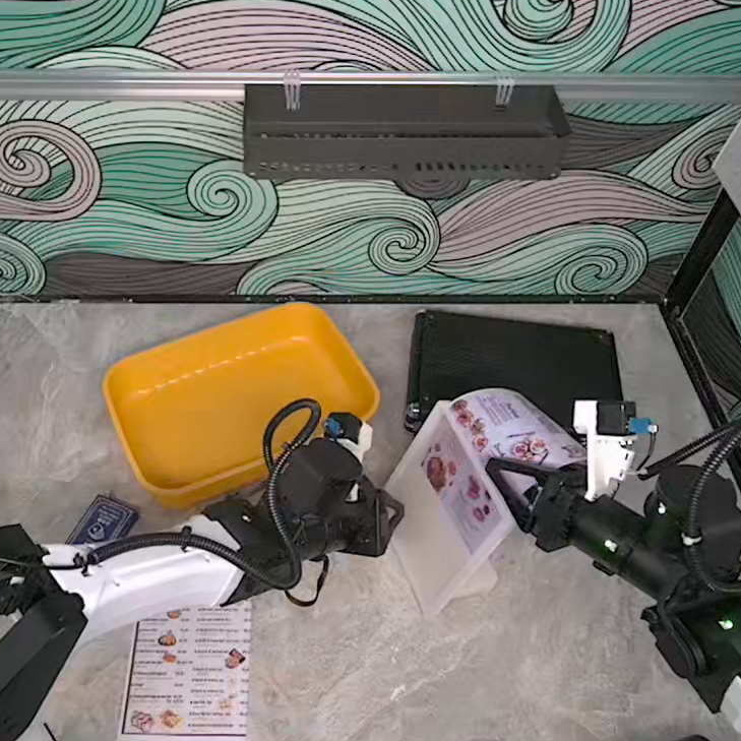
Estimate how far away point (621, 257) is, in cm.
122.6
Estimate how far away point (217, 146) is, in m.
1.067
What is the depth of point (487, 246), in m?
1.211
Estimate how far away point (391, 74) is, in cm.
97.2
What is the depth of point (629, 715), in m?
0.822
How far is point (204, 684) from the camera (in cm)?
84.1
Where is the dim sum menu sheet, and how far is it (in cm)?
(189, 670), 85.2 cm
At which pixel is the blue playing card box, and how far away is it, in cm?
(105, 519), 95.5 cm
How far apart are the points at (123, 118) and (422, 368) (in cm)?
55.1
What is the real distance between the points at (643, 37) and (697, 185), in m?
0.281
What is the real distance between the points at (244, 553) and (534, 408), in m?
0.390
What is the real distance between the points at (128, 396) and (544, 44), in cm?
74.1
